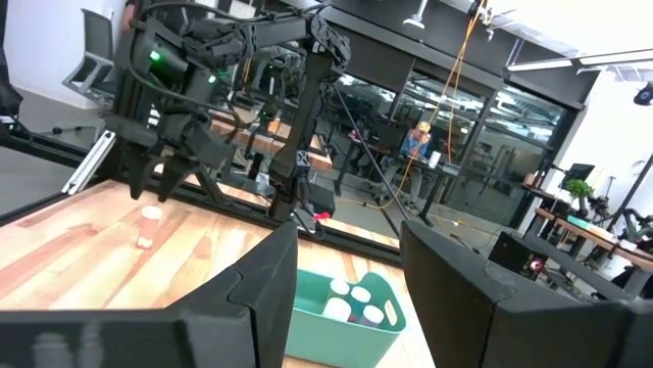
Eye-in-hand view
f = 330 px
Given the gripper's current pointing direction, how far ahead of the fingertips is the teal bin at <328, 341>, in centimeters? About 19.5 cm, forward only.
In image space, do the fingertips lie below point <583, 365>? No.
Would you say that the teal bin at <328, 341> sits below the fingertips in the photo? Yes.
